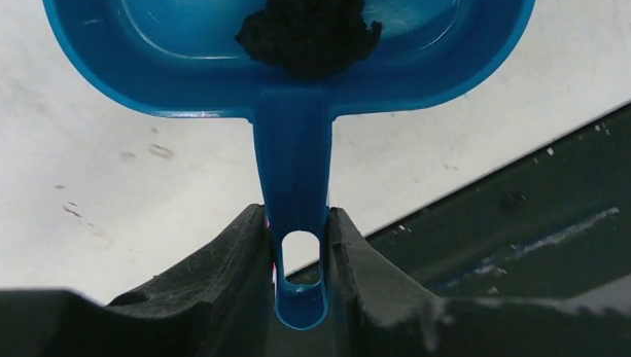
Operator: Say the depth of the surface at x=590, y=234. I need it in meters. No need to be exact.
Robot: 0.27
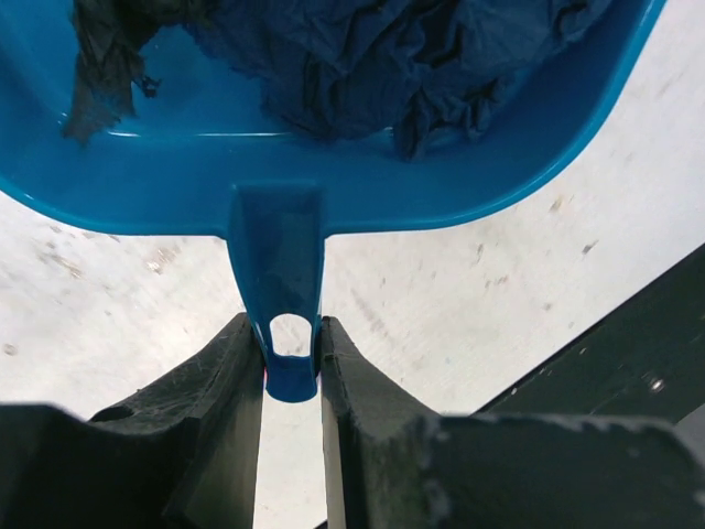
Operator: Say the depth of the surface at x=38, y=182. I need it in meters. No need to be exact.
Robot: 0.09
